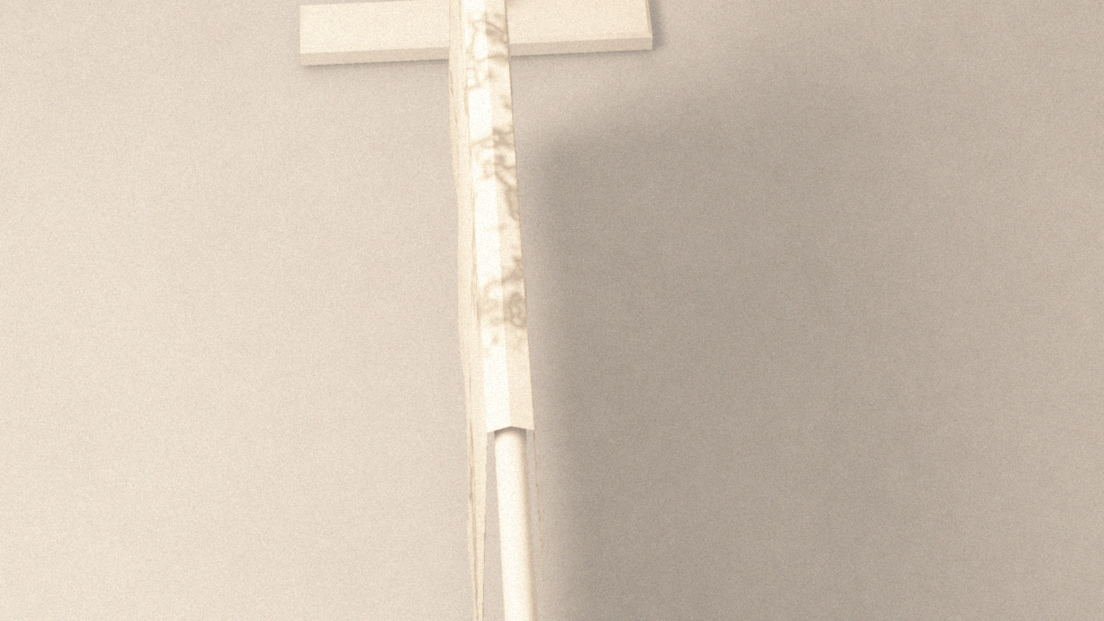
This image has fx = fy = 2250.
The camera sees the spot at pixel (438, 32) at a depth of 102.2 cm.
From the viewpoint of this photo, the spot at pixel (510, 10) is 103.0 cm away.
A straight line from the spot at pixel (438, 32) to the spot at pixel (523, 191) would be 9.3 cm long.
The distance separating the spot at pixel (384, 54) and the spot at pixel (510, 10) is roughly 6.1 cm.
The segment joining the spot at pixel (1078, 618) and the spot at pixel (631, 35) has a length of 33.7 cm.
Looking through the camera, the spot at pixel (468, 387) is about 76.2 cm away.
